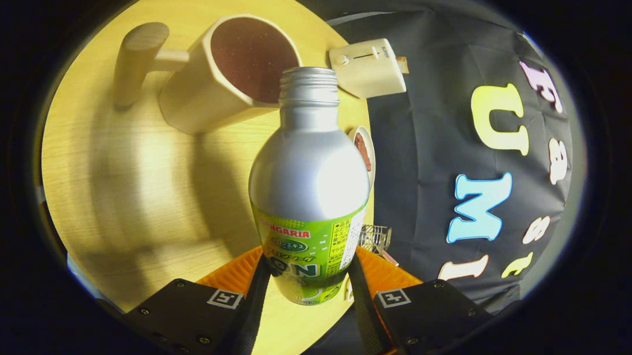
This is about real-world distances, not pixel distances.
dist the spot at [247, 166] to the spot at [389, 97]:
0.699 m.
the spot at [274, 198] depth from viewpoint:
0.078 m.
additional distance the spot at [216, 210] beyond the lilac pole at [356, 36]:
Not in frame.
shallower of the spot at [455, 176] and the silver bottle at [310, 172]:
The silver bottle at [310, 172].
